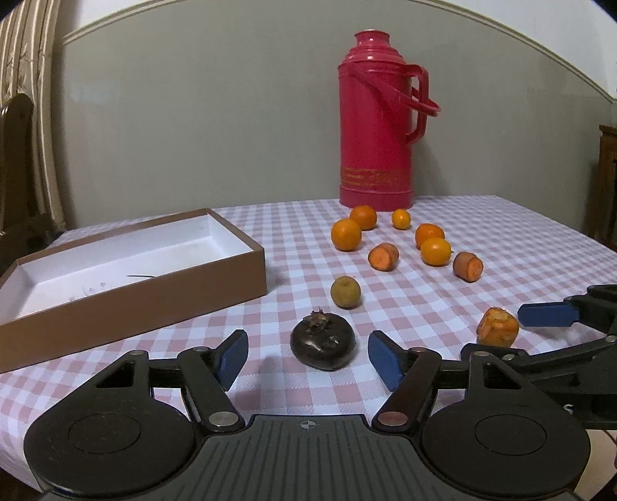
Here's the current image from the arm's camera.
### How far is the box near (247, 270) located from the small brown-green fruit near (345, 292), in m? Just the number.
0.088

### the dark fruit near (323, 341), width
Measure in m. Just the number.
0.043

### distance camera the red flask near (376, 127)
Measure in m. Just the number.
0.466

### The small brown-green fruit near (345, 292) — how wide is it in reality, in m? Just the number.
0.026

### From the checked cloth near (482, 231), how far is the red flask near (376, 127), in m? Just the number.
0.260

